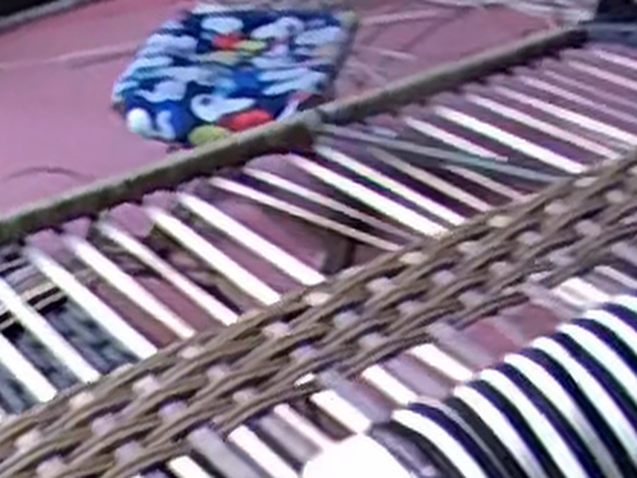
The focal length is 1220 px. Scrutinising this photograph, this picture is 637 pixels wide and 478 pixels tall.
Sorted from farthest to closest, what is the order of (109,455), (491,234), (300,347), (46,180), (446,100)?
(46,180) > (446,100) > (491,234) > (300,347) > (109,455)

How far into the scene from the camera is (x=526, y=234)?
0.55 metres

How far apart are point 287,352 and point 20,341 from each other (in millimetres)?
206

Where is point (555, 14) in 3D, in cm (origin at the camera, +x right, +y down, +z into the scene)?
(39.1, -37.3, 207.6)

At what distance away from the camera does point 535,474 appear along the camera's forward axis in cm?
26.1

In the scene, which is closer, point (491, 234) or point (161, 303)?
point (491, 234)

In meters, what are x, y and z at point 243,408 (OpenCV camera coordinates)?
(-0.028, 0.063, 0.450)

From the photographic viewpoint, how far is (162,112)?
1.27 metres

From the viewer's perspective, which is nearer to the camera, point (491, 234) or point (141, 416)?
point (141, 416)

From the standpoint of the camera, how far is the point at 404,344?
48.7cm

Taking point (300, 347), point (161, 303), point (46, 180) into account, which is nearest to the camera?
point (300, 347)

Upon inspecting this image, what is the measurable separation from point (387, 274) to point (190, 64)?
86.8cm

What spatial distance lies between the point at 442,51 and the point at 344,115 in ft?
4.22

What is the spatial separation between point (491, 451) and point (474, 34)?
1.89 m

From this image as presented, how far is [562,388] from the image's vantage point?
0.893ft

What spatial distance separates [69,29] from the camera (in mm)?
2074

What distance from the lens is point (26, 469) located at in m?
0.42

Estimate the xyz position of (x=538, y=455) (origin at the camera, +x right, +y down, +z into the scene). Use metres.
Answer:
(0.046, 0.046, 0.262)

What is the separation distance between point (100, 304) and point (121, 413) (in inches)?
8.31

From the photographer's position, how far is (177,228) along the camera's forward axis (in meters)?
0.72

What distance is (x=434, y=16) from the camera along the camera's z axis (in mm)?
2066

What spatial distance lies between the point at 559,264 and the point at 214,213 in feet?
0.82

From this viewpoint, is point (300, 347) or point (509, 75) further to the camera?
point (509, 75)
